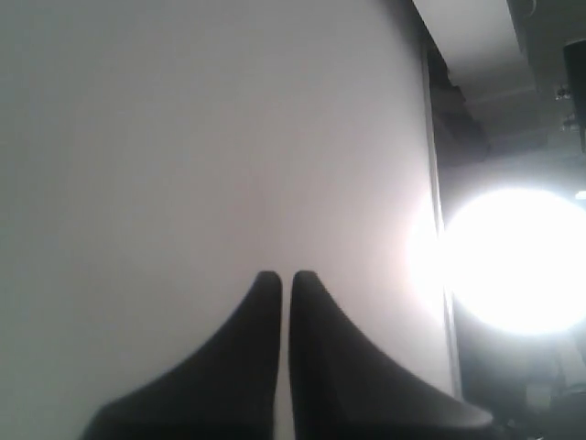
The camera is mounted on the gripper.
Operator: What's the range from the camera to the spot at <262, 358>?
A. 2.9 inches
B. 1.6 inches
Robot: A.
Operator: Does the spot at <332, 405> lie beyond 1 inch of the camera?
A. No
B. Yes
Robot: B.
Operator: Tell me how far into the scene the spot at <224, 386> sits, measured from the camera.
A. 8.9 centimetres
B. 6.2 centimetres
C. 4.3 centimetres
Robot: B.
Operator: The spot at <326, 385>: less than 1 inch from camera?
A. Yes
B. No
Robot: B.
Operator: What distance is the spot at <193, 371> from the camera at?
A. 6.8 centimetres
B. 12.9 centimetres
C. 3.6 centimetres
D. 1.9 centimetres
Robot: A.
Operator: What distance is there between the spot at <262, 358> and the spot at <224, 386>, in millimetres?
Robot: 13 millimetres
